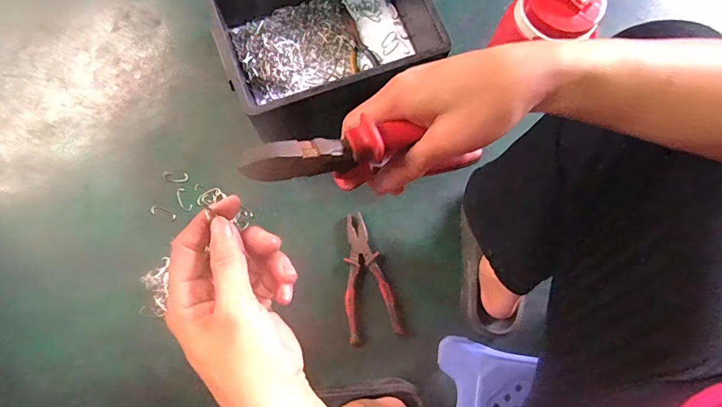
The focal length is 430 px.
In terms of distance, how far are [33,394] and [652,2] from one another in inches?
50.25

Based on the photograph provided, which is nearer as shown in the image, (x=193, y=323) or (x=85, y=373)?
(x=193, y=323)

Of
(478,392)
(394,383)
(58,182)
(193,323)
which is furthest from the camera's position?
(58,182)

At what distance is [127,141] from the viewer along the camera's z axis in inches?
28.95

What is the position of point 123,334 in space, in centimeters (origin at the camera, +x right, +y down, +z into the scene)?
(-36.0, 19.8, 65.5)

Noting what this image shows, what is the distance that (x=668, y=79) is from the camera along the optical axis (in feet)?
0.80

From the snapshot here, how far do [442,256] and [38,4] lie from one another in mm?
856

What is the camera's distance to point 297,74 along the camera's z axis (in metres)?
0.76

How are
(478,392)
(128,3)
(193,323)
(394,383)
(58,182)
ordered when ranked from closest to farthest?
1. (193,323)
2. (478,392)
3. (394,383)
4. (58,182)
5. (128,3)

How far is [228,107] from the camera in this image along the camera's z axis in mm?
737

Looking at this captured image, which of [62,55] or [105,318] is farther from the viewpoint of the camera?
[62,55]

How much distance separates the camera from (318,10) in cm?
79.1

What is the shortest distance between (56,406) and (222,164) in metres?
0.43

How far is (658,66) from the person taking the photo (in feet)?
0.80

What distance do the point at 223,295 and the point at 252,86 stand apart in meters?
0.58

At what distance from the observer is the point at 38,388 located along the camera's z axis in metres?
0.63

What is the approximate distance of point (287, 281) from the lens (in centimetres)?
25.6

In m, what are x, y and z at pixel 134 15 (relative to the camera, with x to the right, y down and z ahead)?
(-0.415, -0.343, 0.791)

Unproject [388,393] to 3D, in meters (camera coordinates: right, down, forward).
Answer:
(0.038, 0.269, 0.612)

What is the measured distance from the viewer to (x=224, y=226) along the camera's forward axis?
251mm

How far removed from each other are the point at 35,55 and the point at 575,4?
881 mm

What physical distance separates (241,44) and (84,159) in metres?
0.33

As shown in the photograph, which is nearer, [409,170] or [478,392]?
[409,170]
